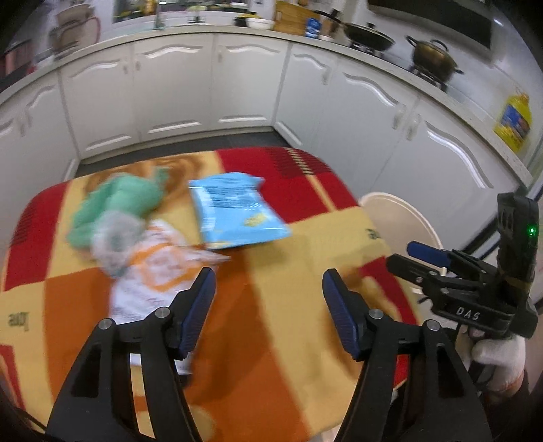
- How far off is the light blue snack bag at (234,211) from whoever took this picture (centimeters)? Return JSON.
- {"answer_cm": 20.5}
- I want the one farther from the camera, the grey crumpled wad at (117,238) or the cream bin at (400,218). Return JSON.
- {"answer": "cream bin"}
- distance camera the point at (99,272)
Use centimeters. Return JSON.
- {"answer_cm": 16.2}
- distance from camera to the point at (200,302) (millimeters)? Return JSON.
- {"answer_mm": 89}
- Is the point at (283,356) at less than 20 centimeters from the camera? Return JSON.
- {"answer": true}
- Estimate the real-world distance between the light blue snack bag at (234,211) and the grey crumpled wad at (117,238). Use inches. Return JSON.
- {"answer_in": 4.5}
